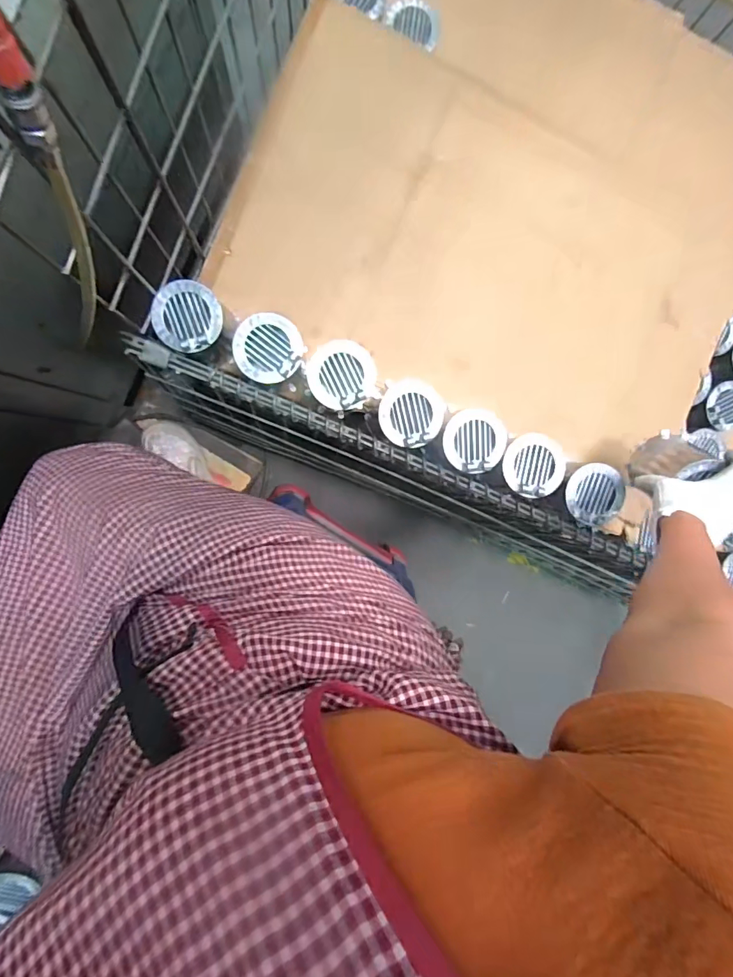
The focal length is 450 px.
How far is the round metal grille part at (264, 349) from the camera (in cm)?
58.2
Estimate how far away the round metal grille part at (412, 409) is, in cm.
61.8
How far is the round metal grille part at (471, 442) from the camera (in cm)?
62.4
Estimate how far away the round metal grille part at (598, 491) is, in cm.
64.4
